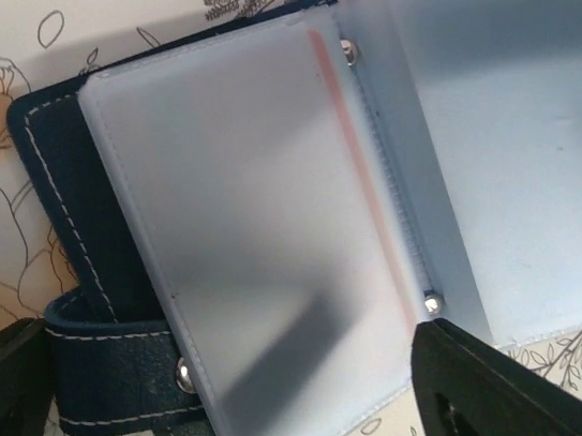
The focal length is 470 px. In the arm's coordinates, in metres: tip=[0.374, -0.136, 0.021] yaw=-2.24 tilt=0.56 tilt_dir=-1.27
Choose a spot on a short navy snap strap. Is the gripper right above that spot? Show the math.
Short navy snap strap: at (121, 397)
Where the gripper would land: (233, 344)
Offset right in the picture ≈ -0.023 m
Offset up in the picture ≈ -0.008 m
Picture right, in the arm's axes = (cos(yaw), sin(yaw)) = (cos(-2.24), sin(-2.24)) = (-0.620, -0.784)
Picture up, in the arm's axes = (-sin(yaw), cos(yaw)) = (0.784, -0.620)
Move = offset right × picture right + offset up × picture up = -0.023 × (-0.620, -0.784) + (-0.008) × (0.784, -0.620) = (0.008, 0.023) m
New position = tip + move = (0.374, -0.136) + (0.008, 0.023) = (0.382, -0.113) m
Length of the move = √(0.008² + 0.023²) = 0.024 m
Lined up (within 0.02 m)? 0.024 ≥ 0.02, so no
